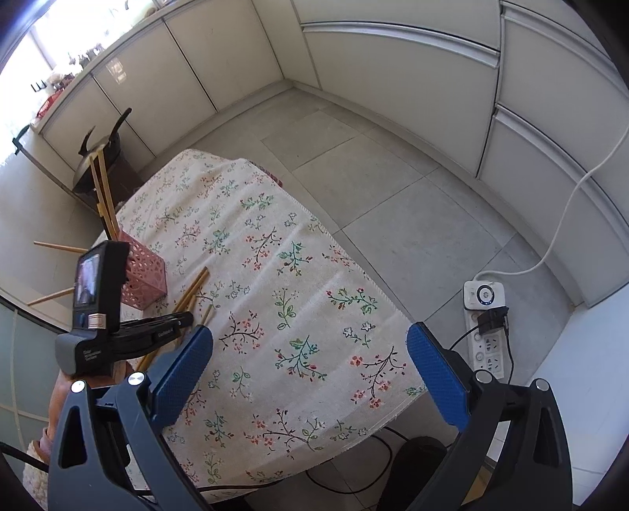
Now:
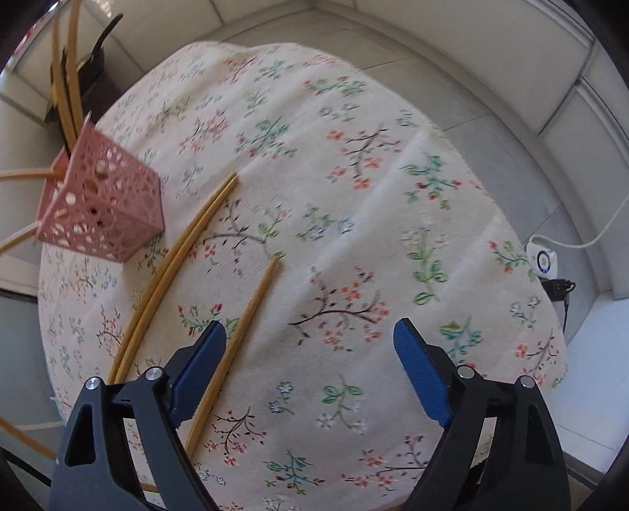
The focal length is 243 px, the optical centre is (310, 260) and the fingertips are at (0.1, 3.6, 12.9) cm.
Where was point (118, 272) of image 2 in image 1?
[140, 316]
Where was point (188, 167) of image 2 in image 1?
[179, 257]
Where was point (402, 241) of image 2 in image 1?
[272, 296]
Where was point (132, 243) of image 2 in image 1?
[148, 299]
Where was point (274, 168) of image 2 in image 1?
[219, 260]
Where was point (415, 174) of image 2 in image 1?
[284, 257]
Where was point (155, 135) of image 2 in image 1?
[161, 232]
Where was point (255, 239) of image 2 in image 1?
[208, 299]
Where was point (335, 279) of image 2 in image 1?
[240, 317]
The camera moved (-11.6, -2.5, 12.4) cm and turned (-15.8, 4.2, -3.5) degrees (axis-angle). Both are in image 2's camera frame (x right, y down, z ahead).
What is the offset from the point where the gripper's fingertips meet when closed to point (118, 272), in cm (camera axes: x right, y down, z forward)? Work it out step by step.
In image 1: (140, 316)
Lens distortion: too large to triangulate
Estimated depth ≈ 17.8 cm
Right of the camera ≈ -18.3 cm
Down from the camera ≈ 1.2 cm
Offset = (right, down, depth) - fingertips = (-18.3, 1.2, 17.8) - (0.1, 3.6, 12.9) = (-18.4, -2.4, 4.9) cm
If I closed now, would that point be between the fingertips? no
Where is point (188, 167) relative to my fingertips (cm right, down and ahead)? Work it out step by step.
In image 1: (179, 257)
Lens distortion: too large to triangulate
Estimated depth ≈ 18.4 cm
Right of the camera ≈ -10.8 cm
Down from the camera ≈ -8.2 cm
Offset = (right, down, depth) - fingertips = (-10.8, -8.2, 18.4) - (0.1, 3.6, 12.9) = (-10.9, -11.8, 5.5) cm
If I closed now, would that point be between the fingertips? no
